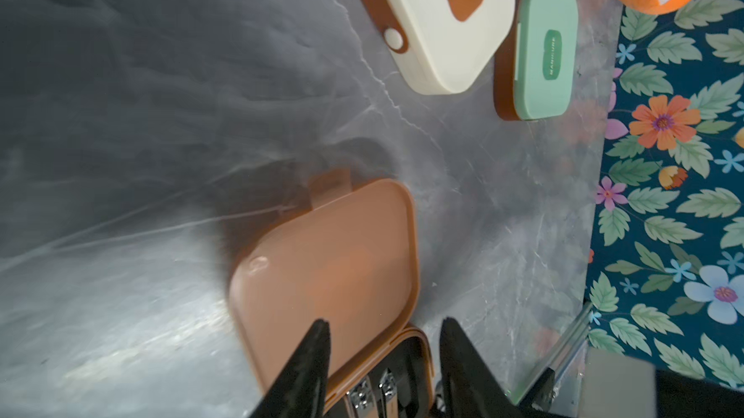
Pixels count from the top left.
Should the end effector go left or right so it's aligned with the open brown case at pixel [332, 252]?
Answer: Left
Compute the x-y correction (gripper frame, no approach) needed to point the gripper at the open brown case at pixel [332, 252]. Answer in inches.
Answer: Left 1.3 inches; down 0.9 inches
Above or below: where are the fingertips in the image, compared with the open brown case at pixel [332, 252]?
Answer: Below
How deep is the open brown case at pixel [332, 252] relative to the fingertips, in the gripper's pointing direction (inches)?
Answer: Approximately 2.4 inches
